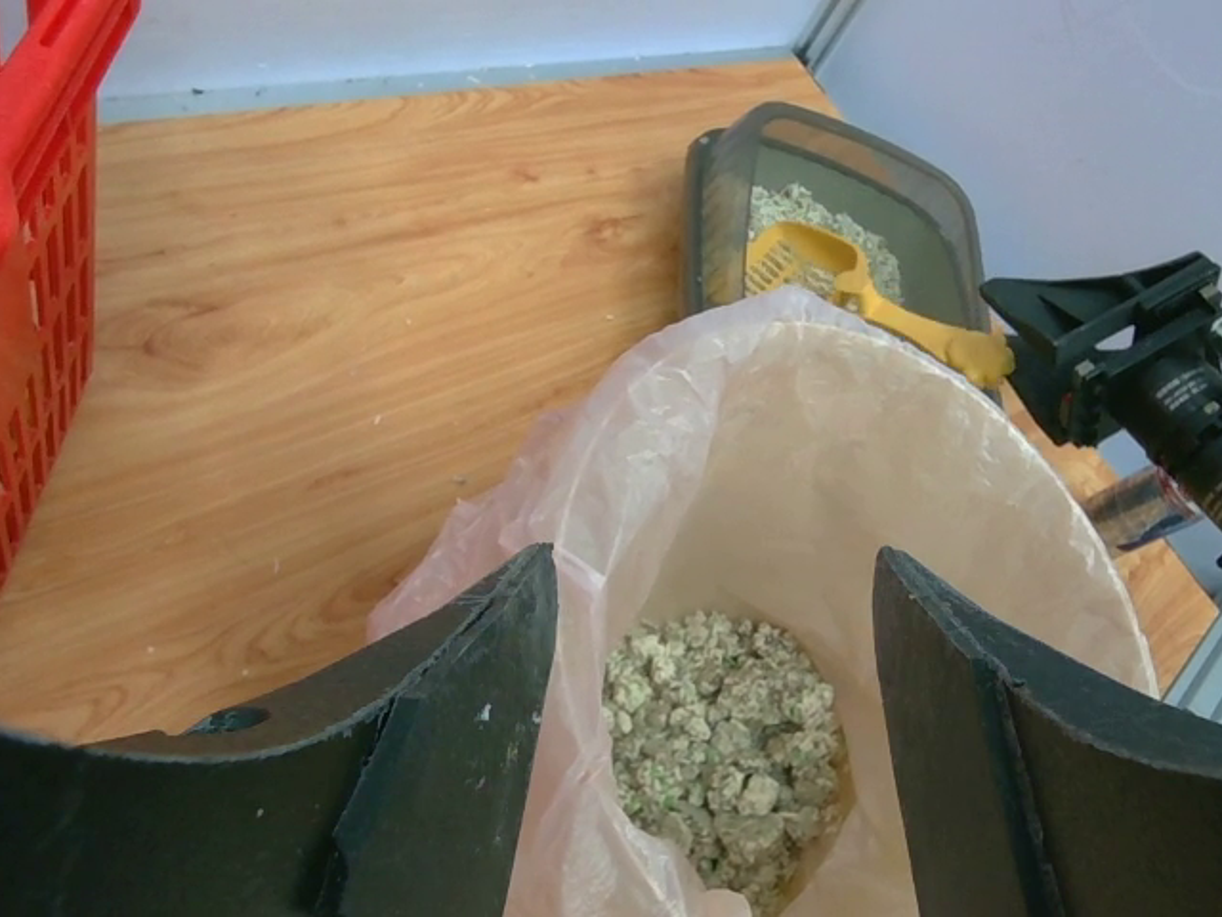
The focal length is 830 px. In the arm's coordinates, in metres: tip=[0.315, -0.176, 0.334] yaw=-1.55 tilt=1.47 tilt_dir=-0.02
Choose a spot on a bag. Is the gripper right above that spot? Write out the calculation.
Bag: pixel (776, 444)
Spot straight below the gripper: (592, 679)
Error right in the picture: about 0.094 m
Error up in the picture: about 0.142 m
Picture right, in the arm's axes = (cos(yaw), sin(yaw)) = (cos(-1.55), sin(-1.55)) = (0.021, -1.000)
Picture up, in the arm's axes = (-sin(yaw), cos(yaw)) = (1.000, 0.021)
Move = error right * picture right + error up * picture up = 0.094 * (0.021, -1.000) + 0.142 * (1.000, 0.021) = (0.144, -0.091) m
Goal = tip + move = (0.315, -0.176) + (0.144, -0.091) = (0.459, -0.267) m
Length of the move = sqrt(0.144^2 + (-0.091)^2) = 0.170 m
Lined up (within 0.02 m)? 0.170 >= 0.02, so no
